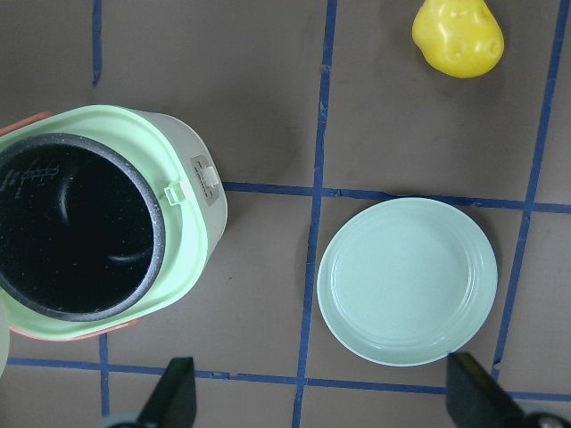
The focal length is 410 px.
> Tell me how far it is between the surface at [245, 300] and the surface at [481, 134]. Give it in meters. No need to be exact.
Approximately 0.33 meters.
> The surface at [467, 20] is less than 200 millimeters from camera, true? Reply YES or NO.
NO.
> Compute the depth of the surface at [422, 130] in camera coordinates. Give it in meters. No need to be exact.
Approximately 0.45 meters.
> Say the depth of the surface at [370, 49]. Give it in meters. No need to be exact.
Approximately 0.44 meters.
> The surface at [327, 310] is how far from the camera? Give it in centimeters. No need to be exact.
Approximately 48 centimeters.
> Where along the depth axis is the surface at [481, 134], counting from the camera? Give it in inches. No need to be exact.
Approximately 18 inches.
